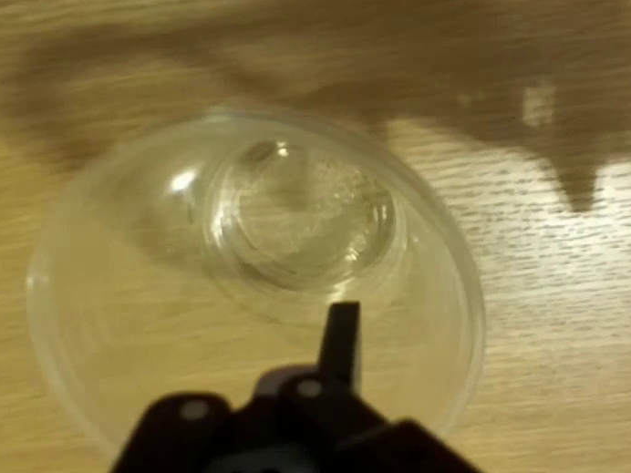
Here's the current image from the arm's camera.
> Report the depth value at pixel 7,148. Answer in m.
approx. 0.215 m
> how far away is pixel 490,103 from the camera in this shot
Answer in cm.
approx. 19.6 cm
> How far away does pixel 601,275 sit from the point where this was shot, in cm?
approx. 21.3 cm
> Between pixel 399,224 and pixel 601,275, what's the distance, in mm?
approx. 70 mm
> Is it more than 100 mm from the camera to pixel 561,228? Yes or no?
yes
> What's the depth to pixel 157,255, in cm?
approx. 21.9 cm
